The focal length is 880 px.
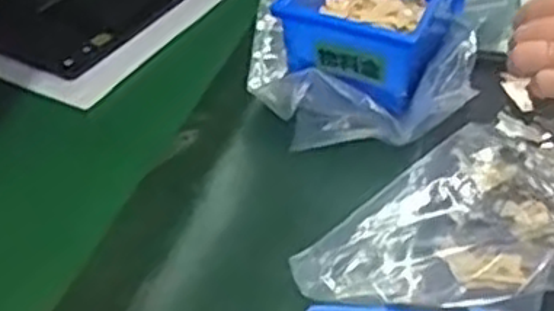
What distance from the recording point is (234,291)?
0.524 metres

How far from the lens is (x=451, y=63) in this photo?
604 millimetres

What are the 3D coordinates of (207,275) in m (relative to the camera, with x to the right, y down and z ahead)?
(-0.042, 0.072, 0.536)

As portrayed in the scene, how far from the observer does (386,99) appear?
607 mm

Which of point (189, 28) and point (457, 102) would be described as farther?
point (189, 28)

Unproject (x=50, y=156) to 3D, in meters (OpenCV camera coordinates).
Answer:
(-0.157, 0.000, 0.624)

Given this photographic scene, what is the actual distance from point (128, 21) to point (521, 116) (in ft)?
1.056

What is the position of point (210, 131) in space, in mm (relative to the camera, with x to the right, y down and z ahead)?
(-46, -17, 610)

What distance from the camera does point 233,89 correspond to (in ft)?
2.080

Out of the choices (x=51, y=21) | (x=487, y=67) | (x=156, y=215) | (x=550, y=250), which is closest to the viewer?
(x=550, y=250)

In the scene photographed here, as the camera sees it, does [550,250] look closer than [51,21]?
Yes

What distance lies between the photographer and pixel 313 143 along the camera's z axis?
60.0 cm

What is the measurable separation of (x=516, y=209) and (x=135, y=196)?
23.7 cm

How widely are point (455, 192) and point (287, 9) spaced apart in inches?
6.92

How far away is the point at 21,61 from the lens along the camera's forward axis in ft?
2.295

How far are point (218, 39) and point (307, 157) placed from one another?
5.03 inches

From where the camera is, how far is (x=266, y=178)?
1.929ft

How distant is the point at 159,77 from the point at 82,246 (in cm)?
15.4

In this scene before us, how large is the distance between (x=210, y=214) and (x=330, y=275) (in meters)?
0.118

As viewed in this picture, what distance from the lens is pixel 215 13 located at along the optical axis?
2.274ft

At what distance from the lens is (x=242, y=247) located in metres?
0.549

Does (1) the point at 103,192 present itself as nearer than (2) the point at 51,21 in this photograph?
Yes

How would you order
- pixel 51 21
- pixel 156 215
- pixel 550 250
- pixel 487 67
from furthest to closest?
pixel 51 21, pixel 487 67, pixel 156 215, pixel 550 250
